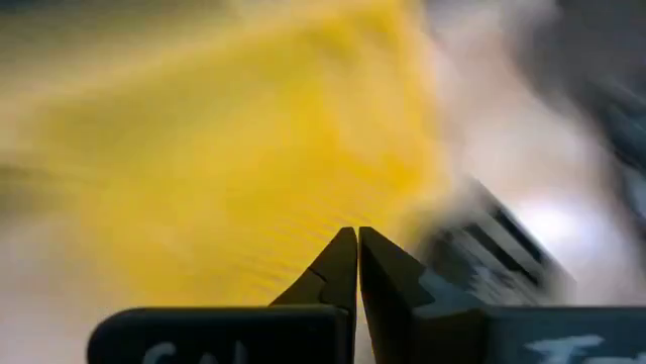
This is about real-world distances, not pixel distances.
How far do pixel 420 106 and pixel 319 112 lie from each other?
0.097 metres

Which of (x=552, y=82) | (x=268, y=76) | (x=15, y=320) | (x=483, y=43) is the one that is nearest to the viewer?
(x=15, y=320)

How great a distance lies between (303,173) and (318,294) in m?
0.129

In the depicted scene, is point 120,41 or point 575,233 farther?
point 575,233

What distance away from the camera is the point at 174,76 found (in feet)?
0.498

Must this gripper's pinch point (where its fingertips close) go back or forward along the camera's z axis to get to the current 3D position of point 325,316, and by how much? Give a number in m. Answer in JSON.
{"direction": "back", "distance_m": 0.074}

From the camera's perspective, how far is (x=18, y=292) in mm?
116

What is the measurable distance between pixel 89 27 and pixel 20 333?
4.76 inches

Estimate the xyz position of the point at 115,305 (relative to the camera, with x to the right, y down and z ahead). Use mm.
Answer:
(-86, 49, 131)

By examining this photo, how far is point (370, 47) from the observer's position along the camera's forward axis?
23.1cm

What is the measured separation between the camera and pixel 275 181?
177 millimetres

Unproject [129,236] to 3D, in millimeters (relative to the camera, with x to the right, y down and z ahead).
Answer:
(-83, 21, 137)

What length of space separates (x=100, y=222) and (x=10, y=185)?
3.1cm

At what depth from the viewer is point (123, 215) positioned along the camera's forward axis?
0.137 meters

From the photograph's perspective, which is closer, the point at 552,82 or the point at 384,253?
the point at 384,253

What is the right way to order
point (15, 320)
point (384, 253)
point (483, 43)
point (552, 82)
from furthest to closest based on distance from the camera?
point (552, 82), point (483, 43), point (15, 320), point (384, 253)

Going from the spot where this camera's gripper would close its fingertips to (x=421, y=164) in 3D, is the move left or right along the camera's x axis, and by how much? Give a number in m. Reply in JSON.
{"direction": "right", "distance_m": 0.061}

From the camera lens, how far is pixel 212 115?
0.530ft

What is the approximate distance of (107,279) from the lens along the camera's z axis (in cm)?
13.1

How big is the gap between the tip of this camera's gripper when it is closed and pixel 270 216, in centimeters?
7.5

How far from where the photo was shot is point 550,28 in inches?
14.41

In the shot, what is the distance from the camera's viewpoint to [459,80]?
29.0 centimetres

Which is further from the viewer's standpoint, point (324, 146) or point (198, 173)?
point (324, 146)

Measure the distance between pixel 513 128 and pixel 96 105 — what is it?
1.144 ft

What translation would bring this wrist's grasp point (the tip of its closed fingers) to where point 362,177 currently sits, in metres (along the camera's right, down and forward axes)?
(0.014, -0.024, 0.103)

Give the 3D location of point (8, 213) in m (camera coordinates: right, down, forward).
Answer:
(-0.115, 0.010, 0.118)
